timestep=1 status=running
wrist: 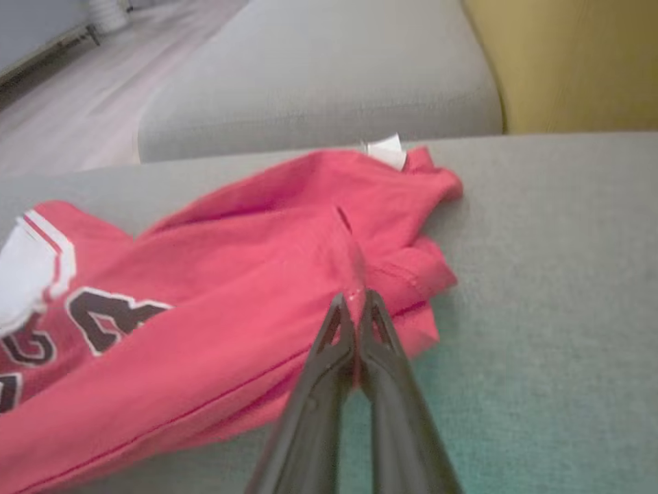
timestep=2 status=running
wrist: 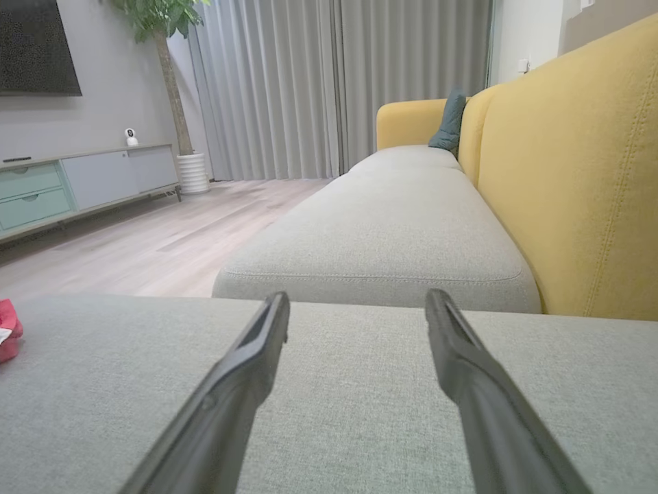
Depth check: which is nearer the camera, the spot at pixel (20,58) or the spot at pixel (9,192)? the spot at pixel (9,192)
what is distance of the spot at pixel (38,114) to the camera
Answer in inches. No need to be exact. 93 inches
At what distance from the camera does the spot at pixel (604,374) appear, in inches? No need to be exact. 9 inches
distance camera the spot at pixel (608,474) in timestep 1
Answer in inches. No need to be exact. 4 inches
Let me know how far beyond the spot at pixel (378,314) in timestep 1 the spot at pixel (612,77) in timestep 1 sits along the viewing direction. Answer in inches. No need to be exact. 9 inches
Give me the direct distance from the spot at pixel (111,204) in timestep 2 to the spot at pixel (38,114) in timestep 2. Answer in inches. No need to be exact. 28 inches
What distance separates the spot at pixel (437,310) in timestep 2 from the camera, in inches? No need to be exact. 4 inches
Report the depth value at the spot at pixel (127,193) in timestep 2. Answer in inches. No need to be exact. 102 inches
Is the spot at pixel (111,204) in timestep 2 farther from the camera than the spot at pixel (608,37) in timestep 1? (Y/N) Y
